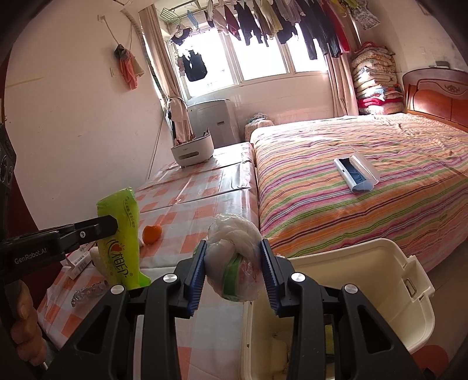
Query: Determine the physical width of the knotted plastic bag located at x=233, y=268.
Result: It measures about 3.4 cm.
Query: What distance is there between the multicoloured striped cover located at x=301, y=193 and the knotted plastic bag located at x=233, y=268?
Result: That's roughly 30.1 cm.
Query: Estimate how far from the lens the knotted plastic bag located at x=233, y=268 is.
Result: I'd estimate 9.9 cm.
